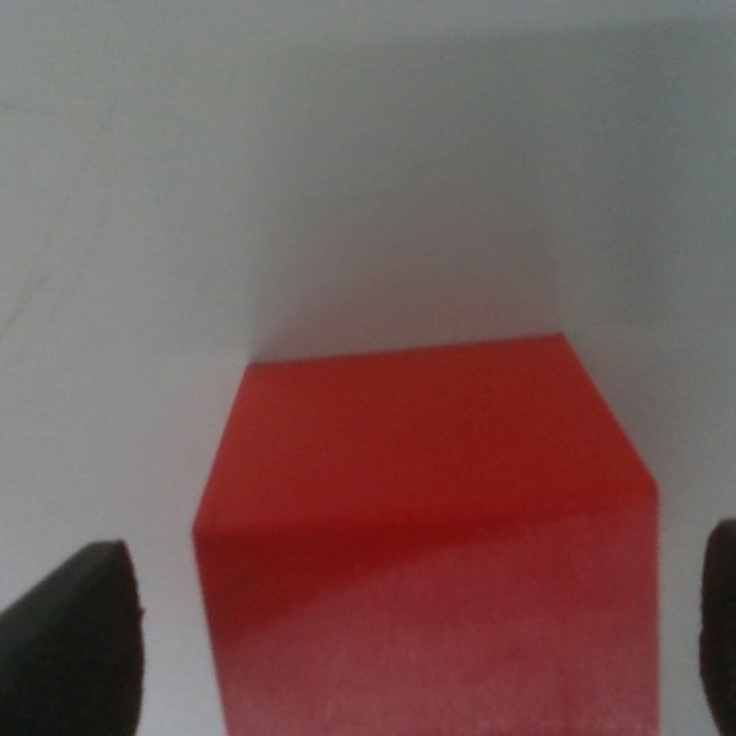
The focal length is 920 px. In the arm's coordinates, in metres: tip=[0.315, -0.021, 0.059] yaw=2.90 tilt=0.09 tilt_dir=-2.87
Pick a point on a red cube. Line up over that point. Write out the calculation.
Red cube: at (430, 534)
Going straight down, the gripper lands at: (428, 609)
Offset right in the image ~ -0.001 m
Offset up in the image ~ 0.020 m
Image right, in the arm's axes = (cos(yaw), sin(yaw)) = (cos(2.90), sin(2.90)) = (-0.971, 0.239)
Image up, in the arm's axes = (-sin(yaw), cos(yaw)) = (-0.239, -0.971)
Move = offset right * image right + offset up * image up = -0.001 * (-0.971, 0.239) + 0.020 * (-0.239, -0.971) = (-0.004, -0.020) m
New position = tip + move = (0.315, -0.021) + (-0.004, -0.020) = (0.311, -0.041) m
Distance to move = sqrt((-0.004)**2 + (-0.020)**2) = 0.02040 m
Lined up already (within 0.02 m)? 0.02040 >= 0.02, so no
